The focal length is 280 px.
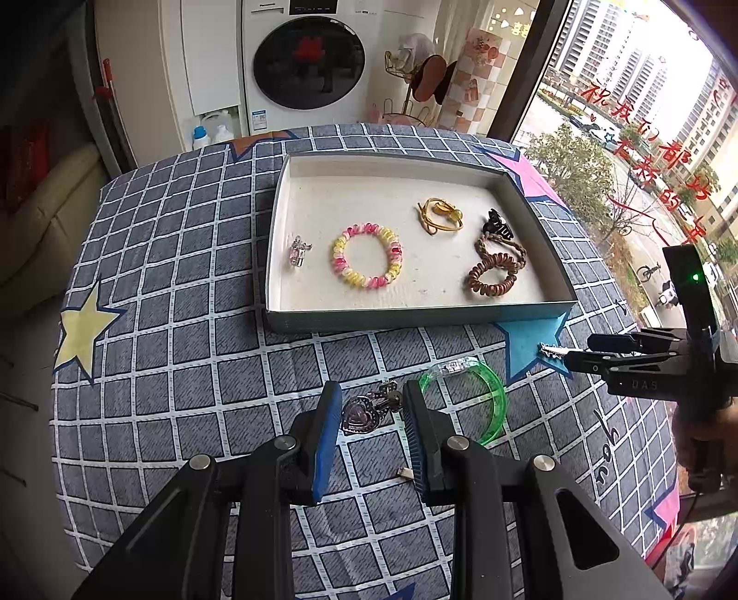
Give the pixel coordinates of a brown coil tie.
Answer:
[493,275]

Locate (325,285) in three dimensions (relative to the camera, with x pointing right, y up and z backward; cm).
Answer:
(-4.0, 2.6, -24.1)

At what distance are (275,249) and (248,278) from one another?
3.8 centimetres

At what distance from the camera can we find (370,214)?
0.942ft

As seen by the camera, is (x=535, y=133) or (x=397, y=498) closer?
(x=397, y=498)

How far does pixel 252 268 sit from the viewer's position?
0.242 m

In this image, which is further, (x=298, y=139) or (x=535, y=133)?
(x=535, y=133)

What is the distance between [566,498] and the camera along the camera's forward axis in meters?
0.048

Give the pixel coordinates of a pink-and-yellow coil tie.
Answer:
(366,255)

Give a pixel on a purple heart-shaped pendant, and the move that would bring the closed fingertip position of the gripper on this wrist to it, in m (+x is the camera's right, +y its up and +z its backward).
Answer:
(362, 413), offset (-0.004, -0.010, 0.006)

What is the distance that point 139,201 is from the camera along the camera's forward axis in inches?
10.66

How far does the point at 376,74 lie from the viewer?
3.214 ft

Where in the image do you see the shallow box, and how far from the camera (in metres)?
[414, 314], 0.210 metres

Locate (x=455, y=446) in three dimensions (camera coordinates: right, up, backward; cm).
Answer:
(2.4, -3.8, -7.4)

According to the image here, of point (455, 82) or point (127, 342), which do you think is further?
point (455, 82)

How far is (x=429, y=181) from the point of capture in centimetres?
33.5

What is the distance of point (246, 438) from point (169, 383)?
8.1cm

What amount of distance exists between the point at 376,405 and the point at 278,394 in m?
0.100

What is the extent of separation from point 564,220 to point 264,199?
1.443 feet

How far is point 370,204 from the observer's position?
296 mm

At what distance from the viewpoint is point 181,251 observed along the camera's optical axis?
0.243m
